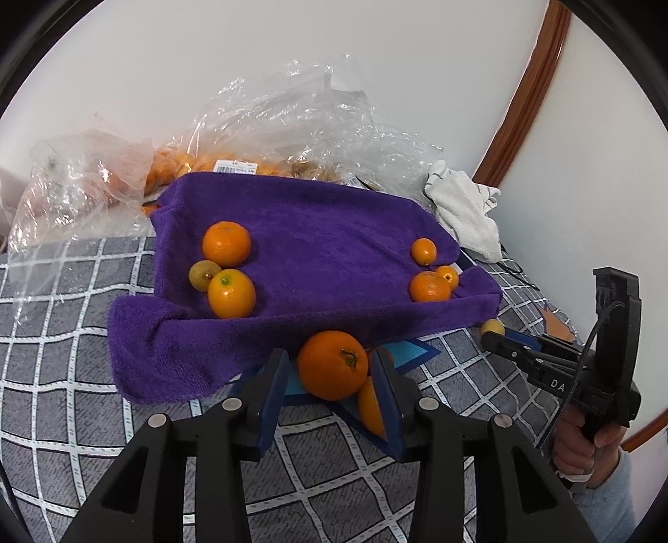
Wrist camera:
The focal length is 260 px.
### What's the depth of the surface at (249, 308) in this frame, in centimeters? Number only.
15.7

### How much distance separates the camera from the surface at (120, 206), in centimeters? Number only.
17.6

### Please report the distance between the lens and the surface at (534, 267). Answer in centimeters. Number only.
51.4

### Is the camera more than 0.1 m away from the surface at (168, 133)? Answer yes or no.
Yes

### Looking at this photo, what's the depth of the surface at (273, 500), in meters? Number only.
0.096

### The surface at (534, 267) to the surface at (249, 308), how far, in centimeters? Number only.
68.3

